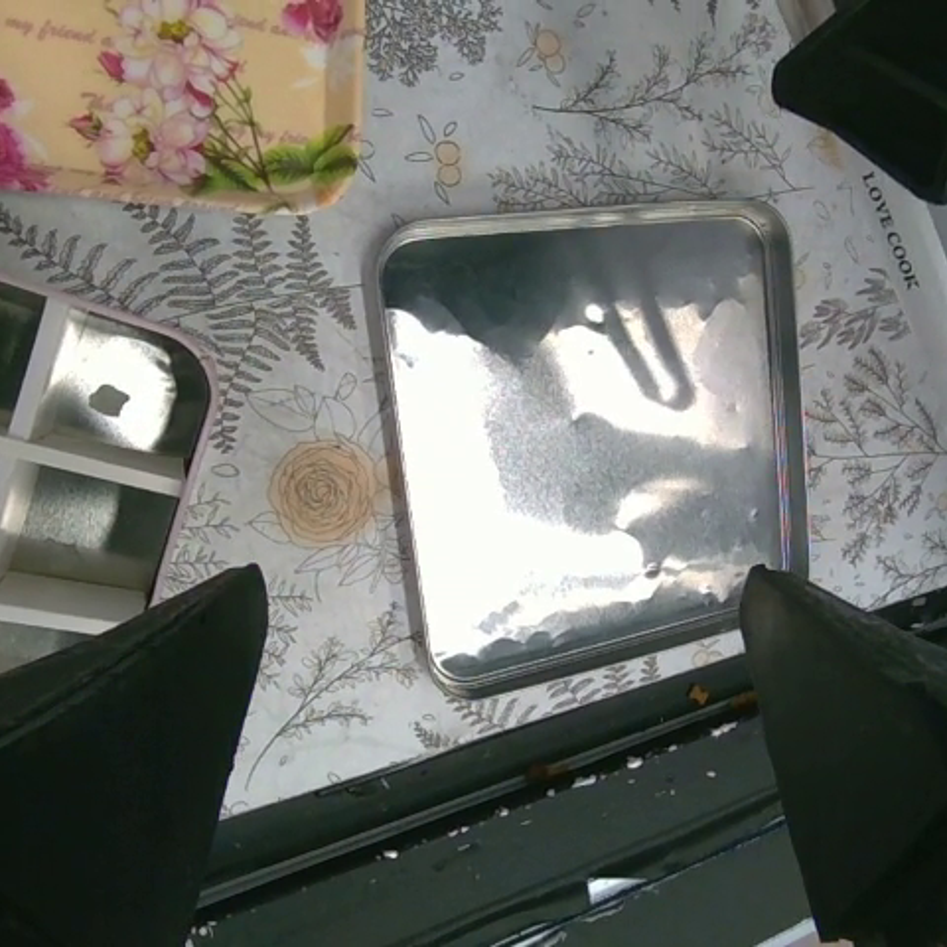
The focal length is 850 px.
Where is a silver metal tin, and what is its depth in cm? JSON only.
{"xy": [590, 336], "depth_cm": 34.9}
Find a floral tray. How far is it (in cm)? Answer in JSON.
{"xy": [139, 99], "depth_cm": 27.5}
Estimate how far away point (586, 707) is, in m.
0.381
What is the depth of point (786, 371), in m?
0.385
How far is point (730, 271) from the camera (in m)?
0.370
